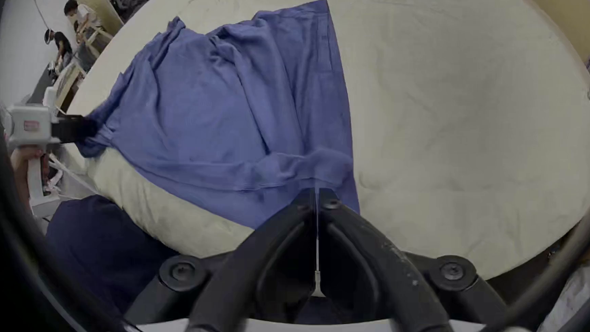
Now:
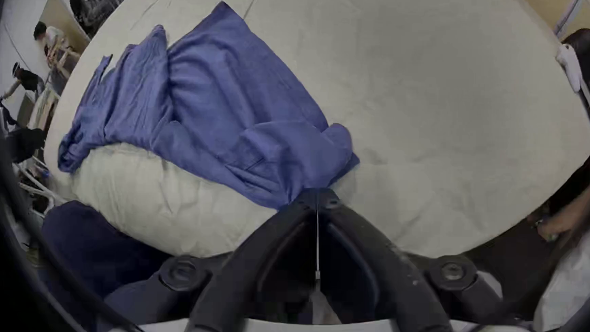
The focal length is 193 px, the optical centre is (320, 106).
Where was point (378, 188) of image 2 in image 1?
[450, 209]
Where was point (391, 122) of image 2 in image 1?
[462, 148]
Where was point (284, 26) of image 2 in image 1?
[354, 38]
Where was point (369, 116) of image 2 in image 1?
[444, 141]
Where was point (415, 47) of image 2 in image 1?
[477, 75]
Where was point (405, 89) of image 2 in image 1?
[472, 117]
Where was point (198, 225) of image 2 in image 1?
hidden
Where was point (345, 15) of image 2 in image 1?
[413, 34]
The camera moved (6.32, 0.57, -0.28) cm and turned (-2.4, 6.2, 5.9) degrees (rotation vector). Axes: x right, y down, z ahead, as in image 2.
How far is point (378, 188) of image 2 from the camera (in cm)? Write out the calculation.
Match in image 1: (450, 209)
Lens distortion: too large to triangulate
Depth by eye ~ 15.5 cm
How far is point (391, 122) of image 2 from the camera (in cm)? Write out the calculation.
Match in image 1: (462, 148)
Lens distortion: too large to triangulate
Depth by eye ~ 18.5 cm
